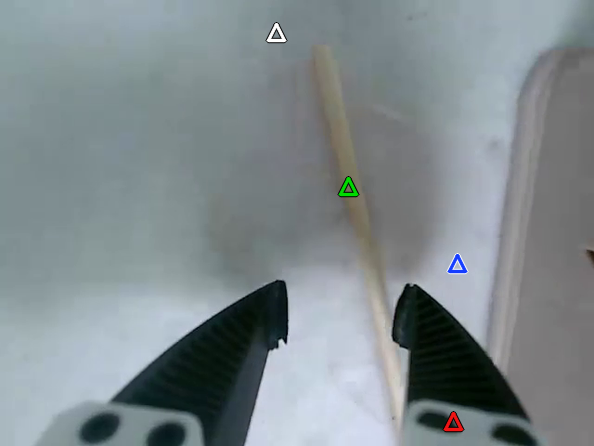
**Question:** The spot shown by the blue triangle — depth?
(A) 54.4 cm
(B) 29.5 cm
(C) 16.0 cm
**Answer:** (C)

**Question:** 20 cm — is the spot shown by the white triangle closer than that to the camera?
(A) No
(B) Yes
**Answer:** (B)

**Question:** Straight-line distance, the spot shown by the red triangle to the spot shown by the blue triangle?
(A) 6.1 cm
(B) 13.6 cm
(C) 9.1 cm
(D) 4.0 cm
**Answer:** (C)

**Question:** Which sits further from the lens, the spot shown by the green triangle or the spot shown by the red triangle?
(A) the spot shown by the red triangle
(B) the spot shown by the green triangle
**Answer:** (B)

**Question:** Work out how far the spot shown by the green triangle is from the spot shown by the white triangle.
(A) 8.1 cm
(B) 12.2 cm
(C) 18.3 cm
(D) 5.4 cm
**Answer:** (D)

